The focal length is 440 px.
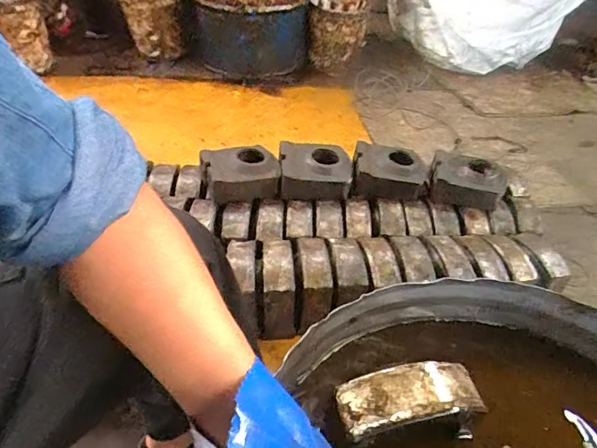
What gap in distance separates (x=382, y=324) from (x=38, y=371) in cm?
40.8

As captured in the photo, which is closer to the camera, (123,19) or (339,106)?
(339,106)

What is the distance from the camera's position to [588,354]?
568 mm

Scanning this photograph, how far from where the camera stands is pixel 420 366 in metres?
0.475

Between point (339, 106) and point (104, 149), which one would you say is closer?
point (104, 149)

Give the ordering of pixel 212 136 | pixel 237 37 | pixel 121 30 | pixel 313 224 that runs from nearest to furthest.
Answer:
1. pixel 313 224
2. pixel 212 136
3. pixel 237 37
4. pixel 121 30

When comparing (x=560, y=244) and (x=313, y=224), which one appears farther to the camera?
(x=560, y=244)

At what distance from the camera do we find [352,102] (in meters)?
2.244

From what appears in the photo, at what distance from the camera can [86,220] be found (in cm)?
31.7

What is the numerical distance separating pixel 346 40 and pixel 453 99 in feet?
2.177

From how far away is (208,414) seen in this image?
33.3 cm

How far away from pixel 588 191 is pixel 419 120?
80.7 cm

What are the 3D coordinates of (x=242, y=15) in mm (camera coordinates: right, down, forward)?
(-274, -1019, 2151)

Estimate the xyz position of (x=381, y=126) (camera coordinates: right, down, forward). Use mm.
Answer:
(383, -448, 1990)

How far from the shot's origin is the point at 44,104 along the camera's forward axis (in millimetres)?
285

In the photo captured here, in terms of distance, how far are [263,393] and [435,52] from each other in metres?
2.565

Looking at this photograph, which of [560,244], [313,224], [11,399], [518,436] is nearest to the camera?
[11,399]

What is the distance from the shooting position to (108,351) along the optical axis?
16.84 inches

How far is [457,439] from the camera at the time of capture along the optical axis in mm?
496

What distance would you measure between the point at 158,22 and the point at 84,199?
7.867 feet

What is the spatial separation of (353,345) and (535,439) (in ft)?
0.794

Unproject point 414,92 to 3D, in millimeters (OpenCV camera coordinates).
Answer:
(574, -650, 2137)

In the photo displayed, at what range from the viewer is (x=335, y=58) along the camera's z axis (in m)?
2.249
